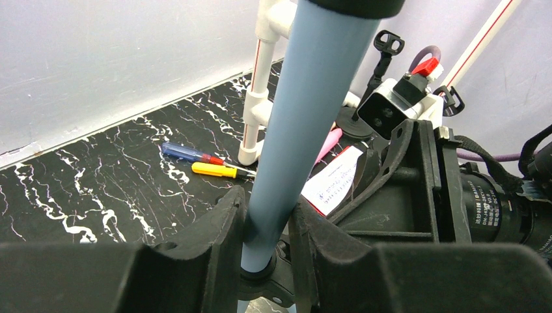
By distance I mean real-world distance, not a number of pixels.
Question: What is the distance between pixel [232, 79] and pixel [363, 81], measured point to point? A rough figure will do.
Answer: 38 centimetres

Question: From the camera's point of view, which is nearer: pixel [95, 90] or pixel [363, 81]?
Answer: Pixel [95, 90]

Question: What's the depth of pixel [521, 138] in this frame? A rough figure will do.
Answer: 63 centimetres

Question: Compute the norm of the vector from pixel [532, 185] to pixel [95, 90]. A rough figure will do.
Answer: 62 centimetres

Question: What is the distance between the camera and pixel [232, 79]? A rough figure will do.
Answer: 74 centimetres

